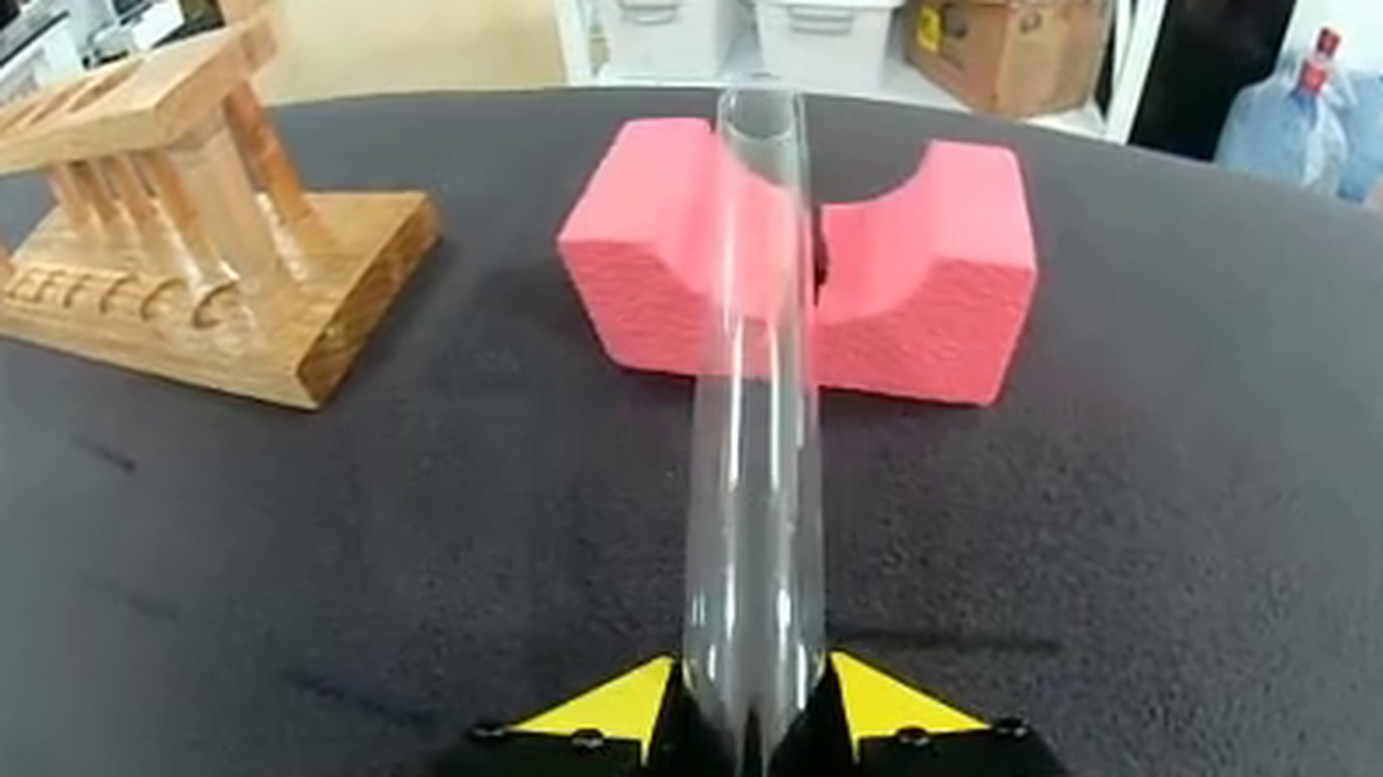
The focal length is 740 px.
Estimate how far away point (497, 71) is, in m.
1.930
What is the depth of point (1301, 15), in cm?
131.3
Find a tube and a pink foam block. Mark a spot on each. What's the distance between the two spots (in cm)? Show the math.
Tube: pixel (753, 650), depth ~ 10.2 cm
Pink foam block: pixel (930, 265), depth ~ 12.8 cm
Gap in the image plane ~ 6.8 cm
Depth gap = 12.8 - 10.2 = 2.6 cm
Total distance = sqrt(gap in the image plane**2 + depth gap**2) = sqrt(6.8**2 + 2.6**2) = 7.3 cm
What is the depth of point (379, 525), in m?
0.134
